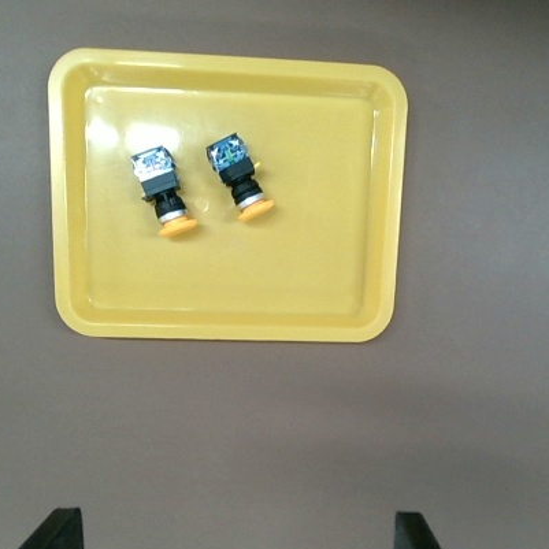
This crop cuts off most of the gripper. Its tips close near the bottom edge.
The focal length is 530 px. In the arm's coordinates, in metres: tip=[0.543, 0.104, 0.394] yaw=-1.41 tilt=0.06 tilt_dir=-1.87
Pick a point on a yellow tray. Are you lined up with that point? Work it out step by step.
Yellow tray: pixel (358, 274)
Going straight down, the gripper lands at: (243, 335)
Offset right in the image ≈ 0.121 m
Offset up in the image ≈ 0.059 m
Image right, in the arm's axes = (cos(yaw), sin(yaw)) = (cos(-1.41), sin(-1.41)) = (0.160, -0.987)
Image up, in the arm's axes = (-sin(yaw), cos(yaw)) = (0.987, 0.160)
Move = offset right × image right + offset up × image up = 0.121 × (0.160, -0.987) + 0.059 × (0.987, 0.160) = (0.078, -0.110) m
Goal = tip + move = (0.543, 0.104) + (0.078, -0.110) = (0.621, -0.006) m
Length of the move = √(0.078² + (-0.110)²) = 0.135 m
Lined up (within 0.02 m)? 0.135 ≥ 0.02, so no
